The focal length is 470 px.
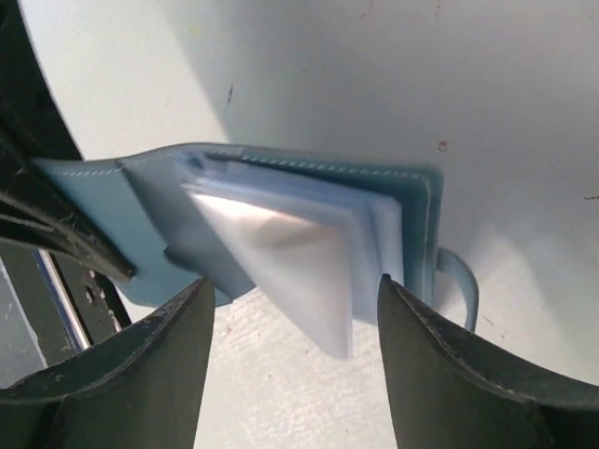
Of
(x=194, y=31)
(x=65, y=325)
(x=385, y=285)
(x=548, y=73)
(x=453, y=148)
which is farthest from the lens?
(x=65, y=325)

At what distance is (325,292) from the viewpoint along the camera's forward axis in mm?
163

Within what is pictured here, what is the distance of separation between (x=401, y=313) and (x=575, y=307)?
92 millimetres

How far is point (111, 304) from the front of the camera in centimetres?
34.0

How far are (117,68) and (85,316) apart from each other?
19.0 centimetres

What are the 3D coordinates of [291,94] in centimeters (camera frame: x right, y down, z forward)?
(-0.4, -6.2, 22.6)

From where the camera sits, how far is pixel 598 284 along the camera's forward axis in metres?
0.166

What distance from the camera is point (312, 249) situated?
0.480ft

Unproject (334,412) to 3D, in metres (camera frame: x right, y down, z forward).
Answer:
(0.018, 0.099, 0.242)

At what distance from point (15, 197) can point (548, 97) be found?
188 mm

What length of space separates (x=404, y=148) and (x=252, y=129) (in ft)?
0.272

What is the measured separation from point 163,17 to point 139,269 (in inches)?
5.95

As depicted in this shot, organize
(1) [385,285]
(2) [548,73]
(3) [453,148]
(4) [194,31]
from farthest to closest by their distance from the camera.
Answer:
1. (4) [194,31]
2. (3) [453,148]
3. (2) [548,73]
4. (1) [385,285]

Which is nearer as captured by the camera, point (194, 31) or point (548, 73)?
point (548, 73)

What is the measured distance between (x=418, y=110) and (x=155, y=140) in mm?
165

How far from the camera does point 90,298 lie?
0.353 metres

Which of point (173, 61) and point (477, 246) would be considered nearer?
point (477, 246)

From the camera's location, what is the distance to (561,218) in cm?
17.0

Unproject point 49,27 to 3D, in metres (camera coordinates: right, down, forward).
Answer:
(-0.176, -0.139, 0.329)

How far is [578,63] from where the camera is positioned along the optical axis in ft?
0.523

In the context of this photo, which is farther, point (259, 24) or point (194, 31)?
point (194, 31)

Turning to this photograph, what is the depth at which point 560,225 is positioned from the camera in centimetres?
17.0

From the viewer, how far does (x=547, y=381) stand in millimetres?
73
